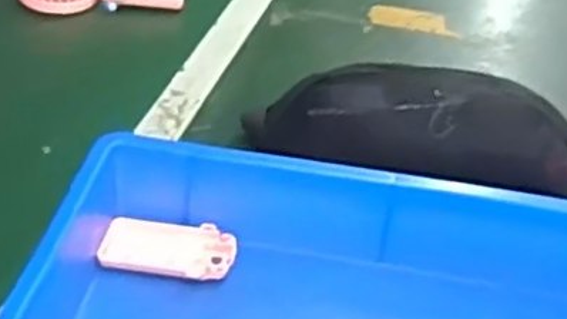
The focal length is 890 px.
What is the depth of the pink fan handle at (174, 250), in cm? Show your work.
Opposite edges: (97, 245), (236, 256)
Actual size ≈ 10.1 cm
Apparent size = √((236 - 97)² + (256 - 245)²) = 139 px
Distance from the camera = focal length · actual size / apparent size = 890 · 10.1 / 139 = 64.7 cm
